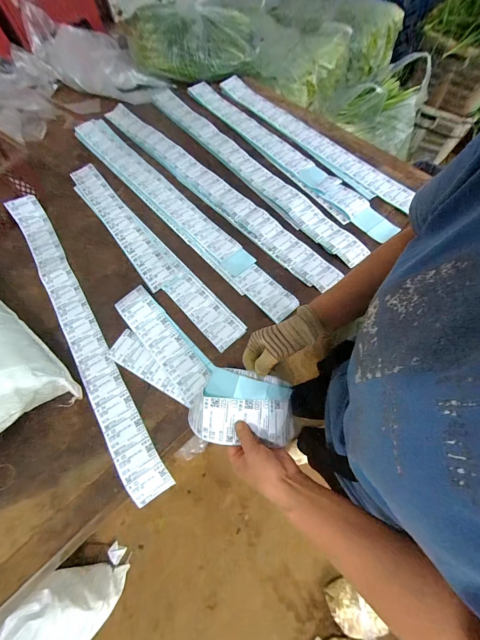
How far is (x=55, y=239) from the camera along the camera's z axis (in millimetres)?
676

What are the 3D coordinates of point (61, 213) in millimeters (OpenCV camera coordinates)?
(-473, -283, 698)

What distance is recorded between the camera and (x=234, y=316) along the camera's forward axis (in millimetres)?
588

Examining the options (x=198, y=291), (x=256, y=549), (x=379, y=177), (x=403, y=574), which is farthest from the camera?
(x=256, y=549)

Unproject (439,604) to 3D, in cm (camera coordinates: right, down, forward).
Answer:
(17.4, 24.9, 23.0)

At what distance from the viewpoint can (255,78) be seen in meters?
0.909

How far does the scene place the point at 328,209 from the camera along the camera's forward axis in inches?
27.47

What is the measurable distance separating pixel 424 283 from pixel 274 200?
1.878 feet

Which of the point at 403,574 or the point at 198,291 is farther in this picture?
the point at 198,291

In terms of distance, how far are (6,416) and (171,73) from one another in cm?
105.4

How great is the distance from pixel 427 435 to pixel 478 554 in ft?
0.208

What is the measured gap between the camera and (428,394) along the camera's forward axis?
0.187 meters

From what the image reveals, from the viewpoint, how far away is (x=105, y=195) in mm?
726

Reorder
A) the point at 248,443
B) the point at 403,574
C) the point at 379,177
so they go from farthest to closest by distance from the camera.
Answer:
the point at 379,177
the point at 248,443
the point at 403,574

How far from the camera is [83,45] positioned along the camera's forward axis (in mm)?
886

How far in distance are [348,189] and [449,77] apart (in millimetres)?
1240

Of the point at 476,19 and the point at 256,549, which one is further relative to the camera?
the point at 476,19

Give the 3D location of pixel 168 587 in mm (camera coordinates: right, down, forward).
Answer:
(-271, 1015, 998)

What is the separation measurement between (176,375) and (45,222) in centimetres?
55.6

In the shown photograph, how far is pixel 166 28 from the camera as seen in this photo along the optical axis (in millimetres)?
784

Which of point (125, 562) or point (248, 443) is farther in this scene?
point (125, 562)

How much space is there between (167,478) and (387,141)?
1.531 meters

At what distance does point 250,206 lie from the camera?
0.698 m
